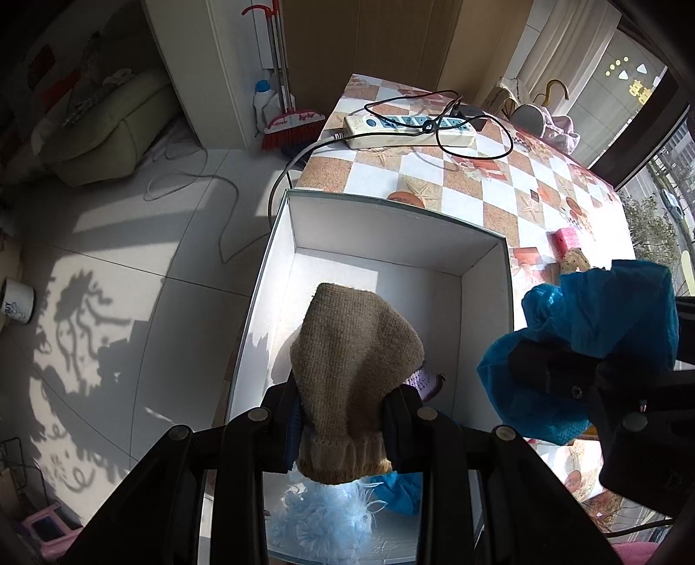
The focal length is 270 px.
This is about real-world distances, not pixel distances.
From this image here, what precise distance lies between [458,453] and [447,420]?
16 millimetres

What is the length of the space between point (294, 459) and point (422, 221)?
0.676ft

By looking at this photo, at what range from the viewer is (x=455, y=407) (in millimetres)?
246

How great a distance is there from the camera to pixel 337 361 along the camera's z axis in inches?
3.52

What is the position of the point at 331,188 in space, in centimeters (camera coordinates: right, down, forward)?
(-1.3, -13.9, 32.5)

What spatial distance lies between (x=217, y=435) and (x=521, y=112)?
84.7 centimetres

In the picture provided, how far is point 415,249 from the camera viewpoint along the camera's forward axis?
261 mm

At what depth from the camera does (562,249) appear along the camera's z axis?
315 millimetres

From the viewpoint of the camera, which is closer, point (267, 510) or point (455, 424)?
point (455, 424)

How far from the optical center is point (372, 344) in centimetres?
9.6

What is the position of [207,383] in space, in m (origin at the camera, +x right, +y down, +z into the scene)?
(-0.427, 0.279, 0.748)

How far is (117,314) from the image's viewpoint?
0.800m

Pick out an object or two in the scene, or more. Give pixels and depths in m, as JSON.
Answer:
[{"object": "white box", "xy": [482, 265], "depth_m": 0.243}, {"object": "tan knit hat", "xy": [354, 364], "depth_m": 0.091}]

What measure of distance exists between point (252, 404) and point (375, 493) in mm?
138

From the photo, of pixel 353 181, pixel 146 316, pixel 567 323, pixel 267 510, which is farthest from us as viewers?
pixel 146 316

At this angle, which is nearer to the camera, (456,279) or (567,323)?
(567,323)

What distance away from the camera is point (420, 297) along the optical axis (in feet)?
0.934

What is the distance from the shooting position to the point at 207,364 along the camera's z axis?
0.767 metres
